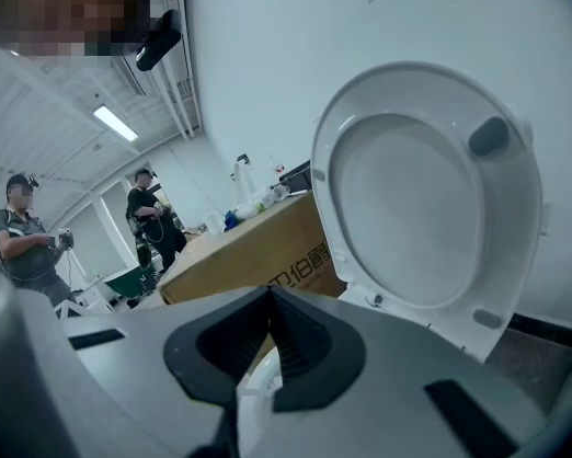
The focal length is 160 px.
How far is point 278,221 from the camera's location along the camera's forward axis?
1.796ft

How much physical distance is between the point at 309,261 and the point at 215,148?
3.348 metres

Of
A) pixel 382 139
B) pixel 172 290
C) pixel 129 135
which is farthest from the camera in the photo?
pixel 129 135

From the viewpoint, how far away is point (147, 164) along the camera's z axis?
115.82 inches

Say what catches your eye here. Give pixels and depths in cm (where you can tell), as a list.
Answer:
- white brush handle (255, 393)
- lid (427, 202): 16.8 cm

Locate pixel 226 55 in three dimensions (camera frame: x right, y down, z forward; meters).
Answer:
(-0.398, -1.184, 0.721)

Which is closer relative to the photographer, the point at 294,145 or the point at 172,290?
the point at 172,290

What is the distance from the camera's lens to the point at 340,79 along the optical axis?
0.378 metres

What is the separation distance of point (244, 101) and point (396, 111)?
1.172 meters

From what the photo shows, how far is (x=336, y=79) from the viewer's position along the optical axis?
0.386 m

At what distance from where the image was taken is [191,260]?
1.719ft

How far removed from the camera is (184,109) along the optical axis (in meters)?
2.092

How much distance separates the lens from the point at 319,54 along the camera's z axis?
360 mm

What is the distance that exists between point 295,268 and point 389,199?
43.6 centimetres

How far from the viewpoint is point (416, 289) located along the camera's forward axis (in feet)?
0.740

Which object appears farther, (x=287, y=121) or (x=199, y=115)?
(x=199, y=115)

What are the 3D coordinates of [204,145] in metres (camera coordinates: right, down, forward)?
(-1.877, -1.896, 3.214)

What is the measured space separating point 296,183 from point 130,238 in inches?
179.58
